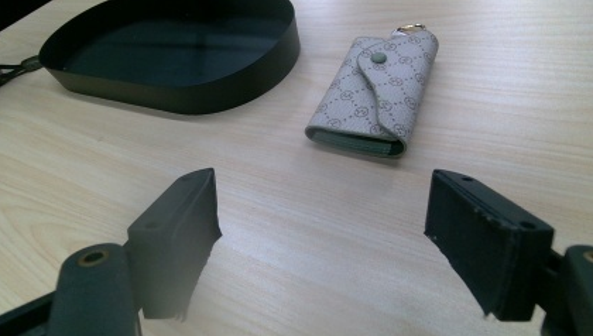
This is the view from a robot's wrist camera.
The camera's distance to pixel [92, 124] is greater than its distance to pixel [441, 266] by 13cm.
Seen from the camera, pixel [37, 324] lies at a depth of 5cm.
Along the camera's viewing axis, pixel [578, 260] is 6cm out.
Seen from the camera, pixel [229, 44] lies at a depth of 31cm.
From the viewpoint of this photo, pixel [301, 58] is 27cm away.
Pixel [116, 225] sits 20cm from the camera.
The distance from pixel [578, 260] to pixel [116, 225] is 22cm.
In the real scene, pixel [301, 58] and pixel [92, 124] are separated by 20cm, point to point.
